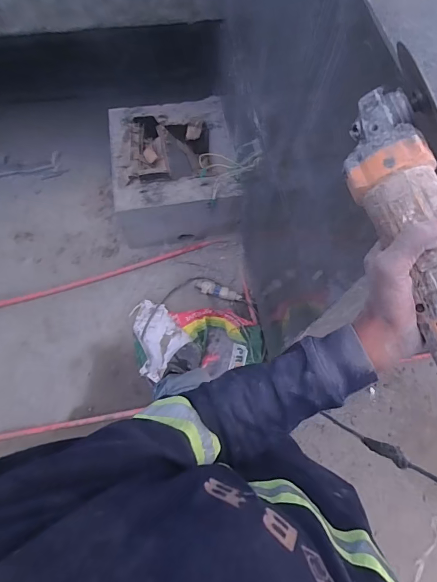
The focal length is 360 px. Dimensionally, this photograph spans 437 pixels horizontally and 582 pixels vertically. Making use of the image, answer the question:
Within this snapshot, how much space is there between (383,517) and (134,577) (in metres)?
1.508

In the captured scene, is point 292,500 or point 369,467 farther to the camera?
point 369,467

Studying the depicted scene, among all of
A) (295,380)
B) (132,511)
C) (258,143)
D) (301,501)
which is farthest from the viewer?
(258,143)

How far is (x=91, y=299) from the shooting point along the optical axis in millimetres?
1542

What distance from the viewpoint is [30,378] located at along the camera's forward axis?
4.350 ft

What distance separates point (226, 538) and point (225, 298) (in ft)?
4.459

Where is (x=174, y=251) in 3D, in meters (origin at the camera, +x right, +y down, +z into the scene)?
(-0.206, -0.186, 1.687)

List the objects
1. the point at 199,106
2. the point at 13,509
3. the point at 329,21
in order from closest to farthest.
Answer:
the point at 13,509
the point at 329,21
the point at 199,106

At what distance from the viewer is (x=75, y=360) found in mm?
1415

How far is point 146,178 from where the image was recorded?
1.417 m

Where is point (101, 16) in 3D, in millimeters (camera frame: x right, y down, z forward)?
(-404, -950, 1251)

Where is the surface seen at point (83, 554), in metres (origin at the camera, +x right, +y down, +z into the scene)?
(-0.058, 0.113, 0.155)

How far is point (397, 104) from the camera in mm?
334

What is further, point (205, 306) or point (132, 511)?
point (205, 306)

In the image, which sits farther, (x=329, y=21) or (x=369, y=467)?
(x=369, y=467)

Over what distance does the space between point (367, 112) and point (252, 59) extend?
848 millimetres

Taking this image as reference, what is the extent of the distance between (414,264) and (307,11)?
23.26 inches

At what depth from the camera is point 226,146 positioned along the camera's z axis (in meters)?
1.494

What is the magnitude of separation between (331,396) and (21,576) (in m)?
0.263

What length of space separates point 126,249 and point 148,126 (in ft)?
1.830

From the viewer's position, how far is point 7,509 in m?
0.157

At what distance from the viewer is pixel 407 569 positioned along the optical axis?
1259mm

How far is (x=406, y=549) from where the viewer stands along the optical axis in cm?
128.0
